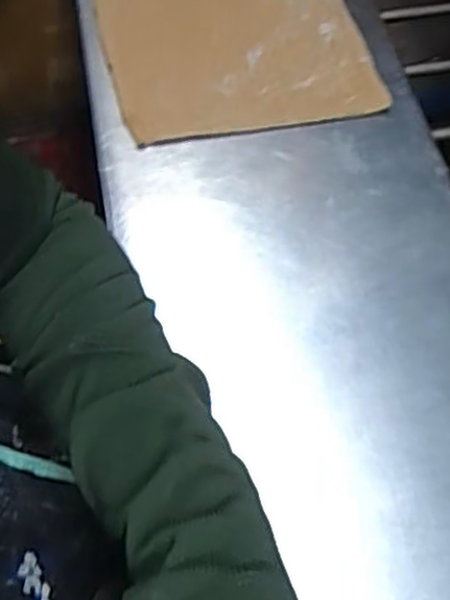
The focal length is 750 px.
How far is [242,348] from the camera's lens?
0.47 metres

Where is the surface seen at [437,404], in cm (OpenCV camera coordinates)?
(12.2, 5.8, 45.8)

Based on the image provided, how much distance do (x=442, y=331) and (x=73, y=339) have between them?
0.795ft

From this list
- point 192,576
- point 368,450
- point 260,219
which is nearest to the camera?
point 192,576

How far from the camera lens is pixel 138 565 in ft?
0.94

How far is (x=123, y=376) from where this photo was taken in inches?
12.86

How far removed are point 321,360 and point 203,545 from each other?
0.21 m

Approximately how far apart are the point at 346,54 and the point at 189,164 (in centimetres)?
15.0

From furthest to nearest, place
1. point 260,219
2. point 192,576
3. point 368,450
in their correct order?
point 260,219 > point 368,450 > point 192,576

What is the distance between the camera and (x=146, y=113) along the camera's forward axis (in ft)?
1.74

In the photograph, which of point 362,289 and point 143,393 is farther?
point 362,289

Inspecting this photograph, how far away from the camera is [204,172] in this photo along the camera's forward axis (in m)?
0.51

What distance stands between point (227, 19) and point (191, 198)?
0.15 metres

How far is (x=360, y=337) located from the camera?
47.1 centimetres

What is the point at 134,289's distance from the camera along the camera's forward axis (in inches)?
14.76

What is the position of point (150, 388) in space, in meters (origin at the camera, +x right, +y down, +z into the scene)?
(-0.031, 0.036, 0.320)

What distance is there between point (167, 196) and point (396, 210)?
155mm

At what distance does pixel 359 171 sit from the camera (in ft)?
1.72

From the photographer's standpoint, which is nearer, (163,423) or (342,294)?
(163,423)

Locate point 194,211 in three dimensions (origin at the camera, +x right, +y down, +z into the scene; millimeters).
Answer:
(-20, -60, 499)

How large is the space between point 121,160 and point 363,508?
266mm

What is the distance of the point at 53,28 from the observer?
2.785ft

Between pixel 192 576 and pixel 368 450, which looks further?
pixel 368 450
